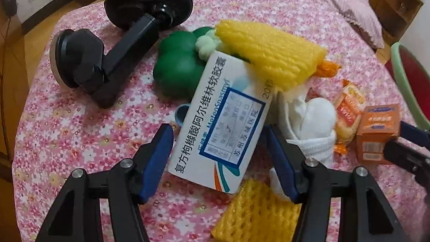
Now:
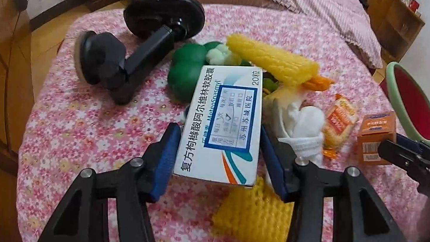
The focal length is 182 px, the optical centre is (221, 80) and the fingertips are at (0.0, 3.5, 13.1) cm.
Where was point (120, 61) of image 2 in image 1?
[98, 60]
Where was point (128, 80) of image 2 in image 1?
[108, 80]
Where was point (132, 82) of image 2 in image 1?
[113, 82]
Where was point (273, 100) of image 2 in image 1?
[277, 94]
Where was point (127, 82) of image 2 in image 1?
[107, 83]
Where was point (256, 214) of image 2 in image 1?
[260, 224]
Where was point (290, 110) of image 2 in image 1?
[296, 105]
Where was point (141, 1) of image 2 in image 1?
out of view
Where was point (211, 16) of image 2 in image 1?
out of view
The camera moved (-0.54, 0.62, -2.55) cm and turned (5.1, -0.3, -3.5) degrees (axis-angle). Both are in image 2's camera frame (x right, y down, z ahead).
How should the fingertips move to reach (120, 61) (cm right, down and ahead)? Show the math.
In image 1: (98, 60)
Lens distortion: too large to triangulate
Depth ≈ 15.1 cm
Right of the camera ≈ -9.4 cm
Down from the camera ≈ -1.8 cm
Offset = (right, down, depth) − fingertips = (-9.4, -1.8, 15.1) − (0.0, 3.5, 13.1) = (-9.4, -5.3, 2.0) cm
Between the fingers? no
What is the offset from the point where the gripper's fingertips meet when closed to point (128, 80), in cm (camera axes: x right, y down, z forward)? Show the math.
In image 1: (108, 80)
Lens distortion: too large to triangulate
Depth ≈ 15.6 cm
Right of the camera ≈ -8.8 cm
Down from the camera ≈ 0.0 cm
Offset = (right, down, depth) − fingertips = (-8.8, 0.0, 15.6) − (0.0, 3.5, 13.1) = (-8.8, -3.5, 2.5) cm
Between the fingers? no
